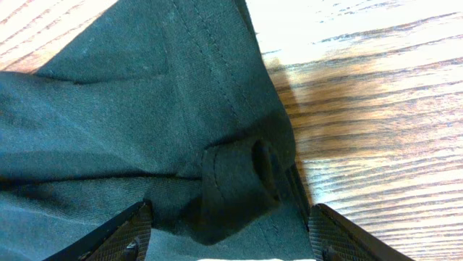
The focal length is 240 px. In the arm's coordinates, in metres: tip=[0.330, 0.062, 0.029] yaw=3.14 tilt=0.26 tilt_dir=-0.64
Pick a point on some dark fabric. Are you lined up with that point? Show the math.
Dark fabric: pixel (145, 119)
Where the gripper would land: (233, 202)
Gap right in the picture ≈ -0.050 m
Gap up in the picture ≈ 0.031 m
Picture right, in the arm's axes = (cos(yaw), sin(yaw)) = (cos(3.14), sin(3.14)) = (-1.000, 0.002)
Picture up, in the arm's axes = (-sin(yaw), cos(yaw)) = (-0.002, -1.000)
Move = gap right × picture right + gap up × picture up = -0.050 × (-1.000, 0.002) + 0.031 × (-0.002, -1.000) = (0.050, -0.031) m
Goal = tip + move = (0.330, 0.062) + (0.050, -0.031) = (0.380, 0.031) m
Distance to move = √(0.050² + (-0.031)²) = 0.059 m
Lined up (within 0.02 m)? 0.059 ≥ 0.02, so no
